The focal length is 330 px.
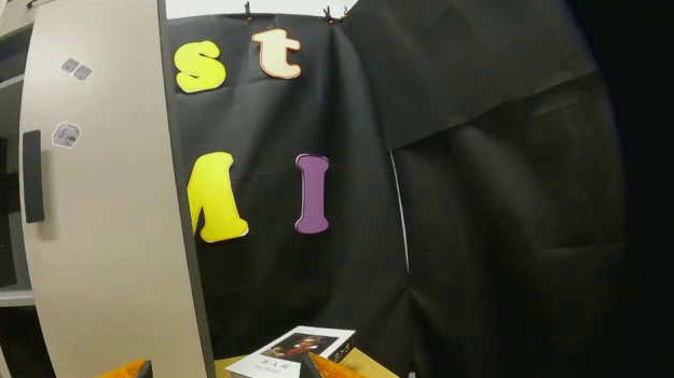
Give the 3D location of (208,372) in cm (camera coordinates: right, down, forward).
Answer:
(-16.5, 29.3, 36.6)

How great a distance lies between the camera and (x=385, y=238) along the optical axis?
1.113 m

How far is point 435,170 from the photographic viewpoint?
38.95 inches

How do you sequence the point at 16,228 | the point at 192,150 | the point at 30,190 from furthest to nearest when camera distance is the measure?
the point at 192,150, the point at 16,228, the point at 30,190

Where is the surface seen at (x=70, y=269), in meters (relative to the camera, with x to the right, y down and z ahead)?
(-0.317, 0.102, 0.286)

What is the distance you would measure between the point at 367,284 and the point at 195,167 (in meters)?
0.705

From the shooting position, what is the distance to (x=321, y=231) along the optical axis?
1.044 m

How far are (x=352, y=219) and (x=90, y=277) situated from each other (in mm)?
862

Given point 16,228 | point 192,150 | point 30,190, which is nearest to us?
point 30,190

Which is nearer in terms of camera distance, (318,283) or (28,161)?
(28,161)

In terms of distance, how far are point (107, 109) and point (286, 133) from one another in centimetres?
71.2

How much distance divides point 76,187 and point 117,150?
7.8 centimetres

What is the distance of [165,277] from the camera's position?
35.6 cm

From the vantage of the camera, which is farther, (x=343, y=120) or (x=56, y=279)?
(x=343, y=120)

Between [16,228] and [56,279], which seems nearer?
[56,279]

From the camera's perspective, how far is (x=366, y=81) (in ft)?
3.795

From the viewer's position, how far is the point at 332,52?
117.3cm

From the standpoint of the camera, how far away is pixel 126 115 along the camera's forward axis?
14.33 inches

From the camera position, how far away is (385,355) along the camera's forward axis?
3.531 ft

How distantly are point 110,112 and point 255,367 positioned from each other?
0.518 m

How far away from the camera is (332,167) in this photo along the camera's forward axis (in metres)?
1.097

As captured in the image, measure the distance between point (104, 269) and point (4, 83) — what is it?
473mm

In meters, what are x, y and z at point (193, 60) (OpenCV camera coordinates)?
(-0.419, -0.512, 0.938)
